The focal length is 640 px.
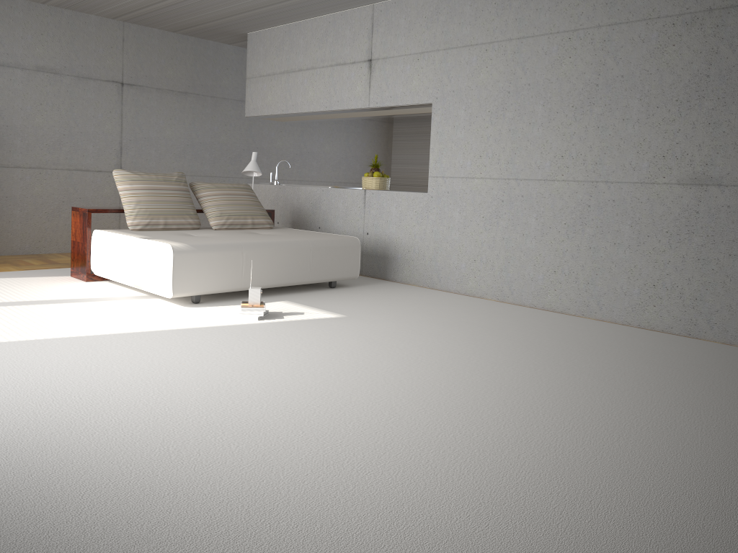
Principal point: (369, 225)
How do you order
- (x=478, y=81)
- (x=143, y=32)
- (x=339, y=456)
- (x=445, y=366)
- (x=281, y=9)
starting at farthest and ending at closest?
1. (x=143, y=32)
2. (x=281, y=9)
3. (x=478, y=81)
4. (x=445, y=366)
5. (x=339, y=456)

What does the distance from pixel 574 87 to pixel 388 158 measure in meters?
7.18

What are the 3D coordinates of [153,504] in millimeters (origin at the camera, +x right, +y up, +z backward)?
(-705, -911, -2079)

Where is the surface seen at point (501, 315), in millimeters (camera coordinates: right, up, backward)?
(1142, -775, -5470)

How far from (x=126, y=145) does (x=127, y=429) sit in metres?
6.89

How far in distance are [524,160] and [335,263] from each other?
82.3 inches

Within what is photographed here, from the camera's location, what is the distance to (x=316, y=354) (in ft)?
13.0

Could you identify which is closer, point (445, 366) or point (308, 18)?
point (445, 366)

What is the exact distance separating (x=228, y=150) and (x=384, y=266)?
158 inches

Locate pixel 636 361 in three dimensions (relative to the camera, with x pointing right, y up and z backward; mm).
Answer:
(1736, -887, -4142)

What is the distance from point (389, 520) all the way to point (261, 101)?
7.48 m

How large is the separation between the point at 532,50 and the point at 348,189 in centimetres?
275

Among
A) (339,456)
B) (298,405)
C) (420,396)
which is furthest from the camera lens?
(420,396)

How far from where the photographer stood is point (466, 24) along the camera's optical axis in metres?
6.40

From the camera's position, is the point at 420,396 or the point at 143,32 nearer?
the point at 420,396

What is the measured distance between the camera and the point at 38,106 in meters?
8.01

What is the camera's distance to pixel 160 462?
238 centimetres

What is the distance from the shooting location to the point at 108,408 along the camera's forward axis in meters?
2.91

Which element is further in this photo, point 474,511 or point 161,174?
point 161,174

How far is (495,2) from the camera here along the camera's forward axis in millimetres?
6153

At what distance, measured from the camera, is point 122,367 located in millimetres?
3532

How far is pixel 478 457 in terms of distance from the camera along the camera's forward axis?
2.55 m

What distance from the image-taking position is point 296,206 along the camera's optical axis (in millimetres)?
8340
